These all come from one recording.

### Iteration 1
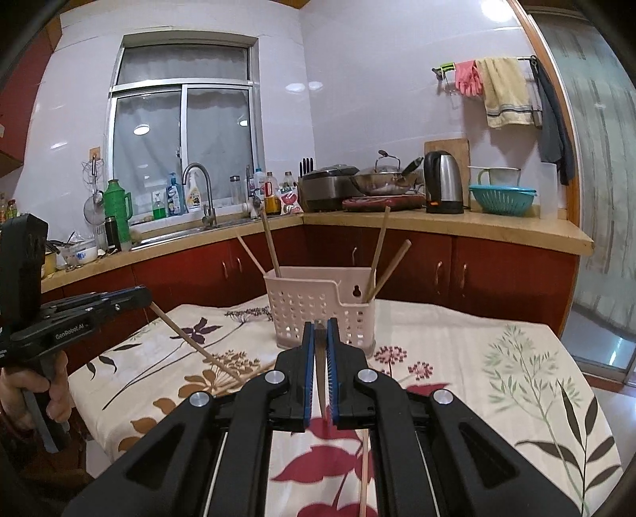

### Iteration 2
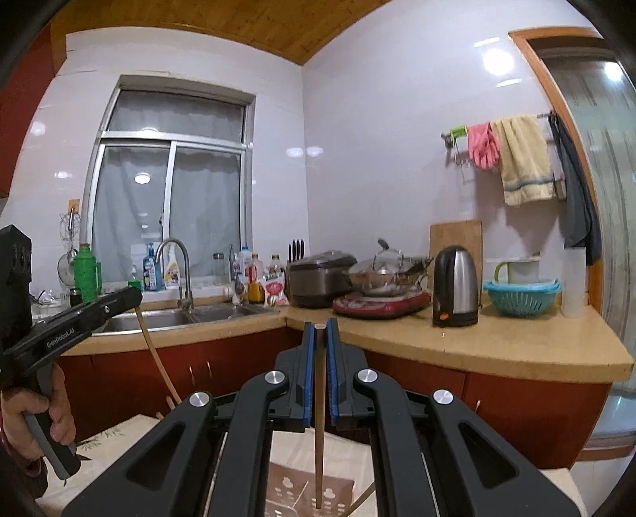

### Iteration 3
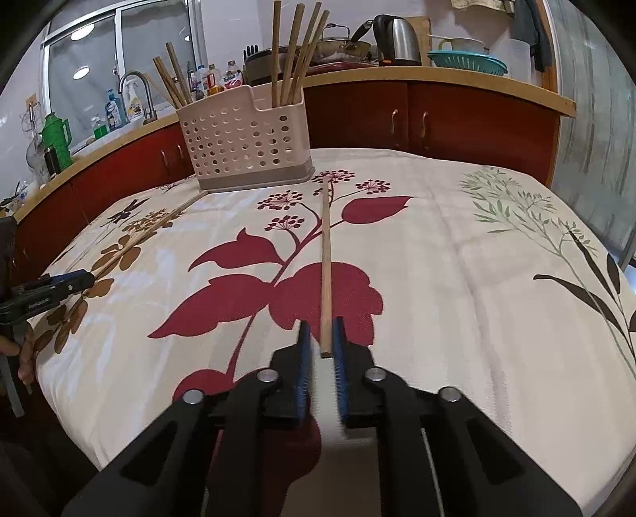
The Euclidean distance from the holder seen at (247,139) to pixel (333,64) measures 69.7 cm.
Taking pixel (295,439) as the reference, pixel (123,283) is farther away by 10.5 cm.
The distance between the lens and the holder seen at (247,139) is 27.5 cm.
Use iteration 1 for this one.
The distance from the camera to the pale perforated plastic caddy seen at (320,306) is 38.5 cm.
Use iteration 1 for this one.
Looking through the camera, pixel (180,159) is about 129.8 cm away.
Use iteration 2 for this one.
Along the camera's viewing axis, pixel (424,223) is 107.6 cm out.
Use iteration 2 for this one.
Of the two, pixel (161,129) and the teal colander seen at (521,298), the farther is pixel (161,129).
